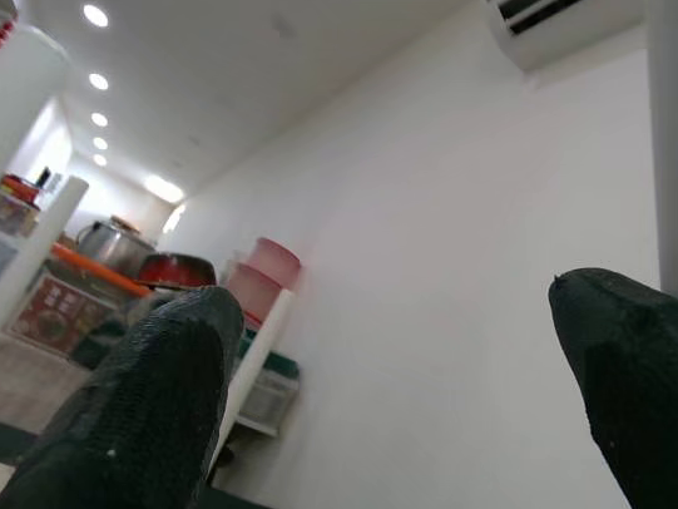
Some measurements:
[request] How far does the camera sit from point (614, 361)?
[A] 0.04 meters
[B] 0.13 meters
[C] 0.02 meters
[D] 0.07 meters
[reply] [D] 0.07 meters
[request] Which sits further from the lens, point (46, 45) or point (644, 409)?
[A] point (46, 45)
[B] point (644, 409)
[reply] [A] point (46, 45)
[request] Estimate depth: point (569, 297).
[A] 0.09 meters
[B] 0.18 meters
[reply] [A] 0.09 meters
